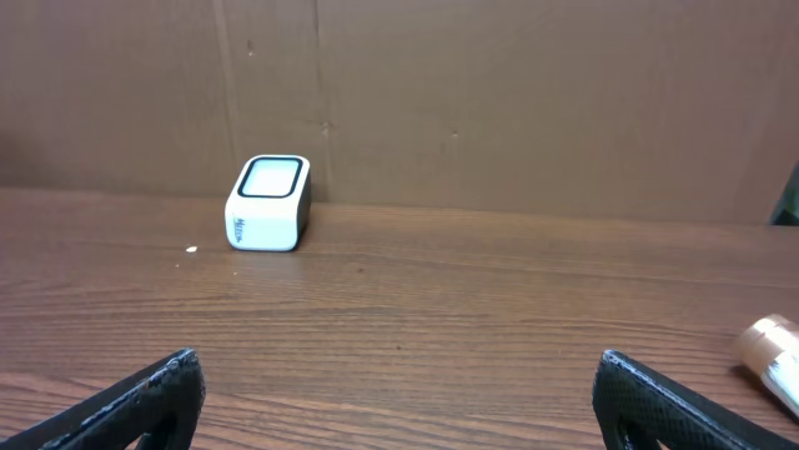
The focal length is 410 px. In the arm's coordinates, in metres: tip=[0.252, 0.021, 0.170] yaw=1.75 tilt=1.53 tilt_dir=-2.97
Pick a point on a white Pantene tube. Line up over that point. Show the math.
White Pantene tube: at (767, 344)
Where the gripper would land: below the image
Offset right in the image: about 0.289 m
Offset up in the image: about 0.168 m
Image right, in the arm's axes = (cos(yaw), sin(yaw)) = (cos(1.75), sin(1.75)) = (-0.178, 0.984)
Image up, in the arm's axes = (-sin(yaw), cos(yaw)) = (-0.984, -0.178)
Move = offset right * image right + offset up * image up = 0.289 * (-0.178, 0.984) + 0.168 * (-0.984, -0.178) = (-0.217, 0.254) m
Goal = tip + move = (0.252, 0.021) + (-0.217, 0.254) = (0.035, 0.275) m
Distance to move = sqrt((-0.217)^2 + 0.254^2) = 0.334 m
Already lined up (within 0.02 m)? 0.334 >= 0.02, so no
